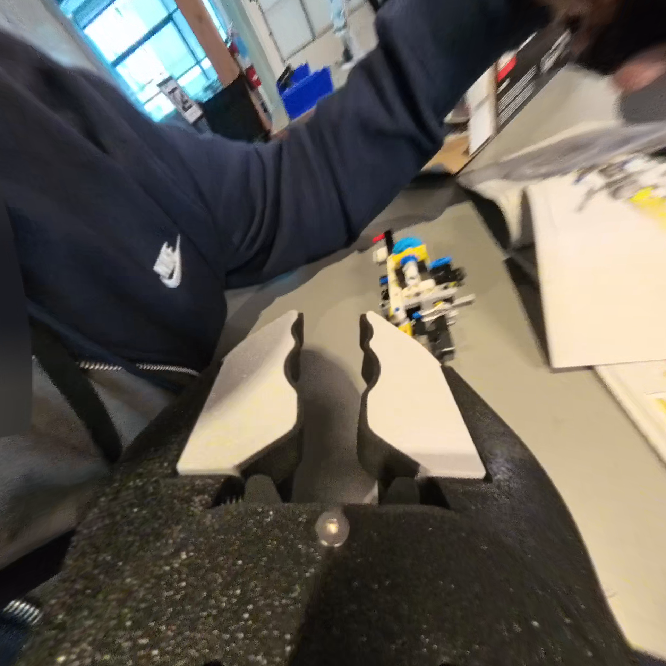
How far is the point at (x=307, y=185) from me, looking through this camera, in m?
0.291 m.

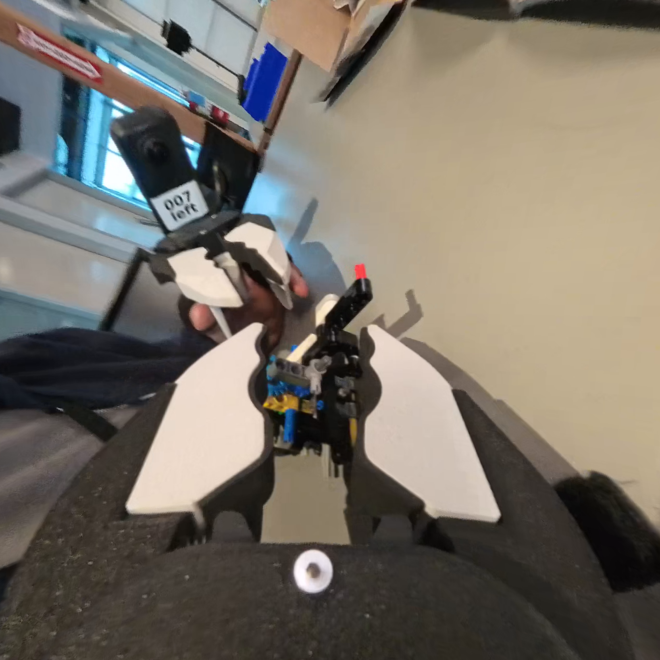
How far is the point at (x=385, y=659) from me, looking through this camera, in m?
0.039 m.

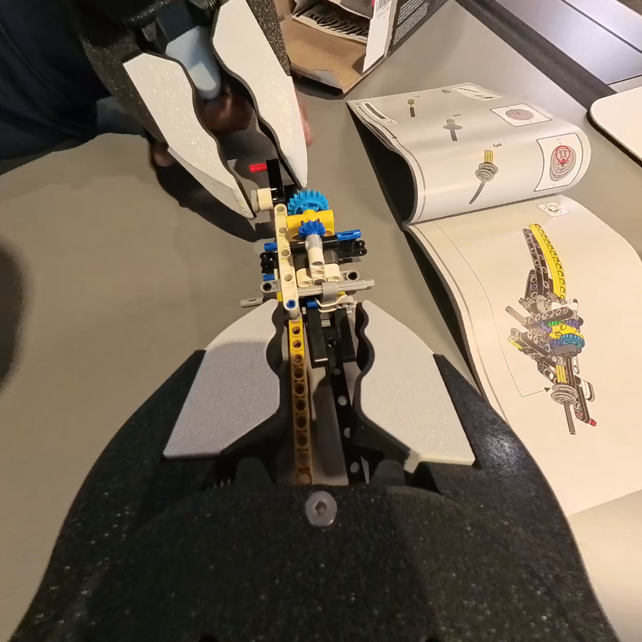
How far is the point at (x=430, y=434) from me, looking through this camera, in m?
0.068 m.

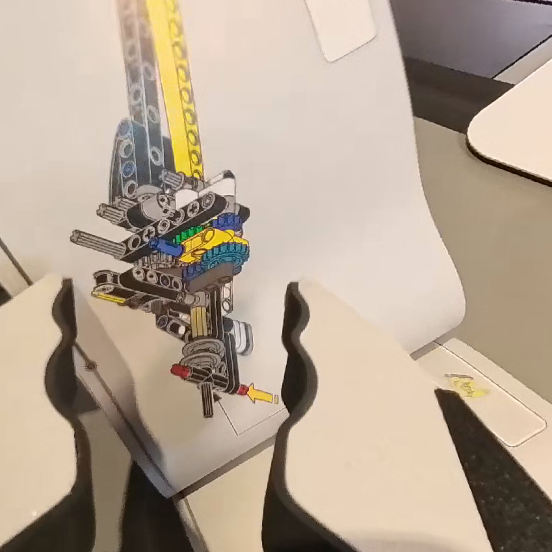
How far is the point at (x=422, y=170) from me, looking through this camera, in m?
0.307 m.

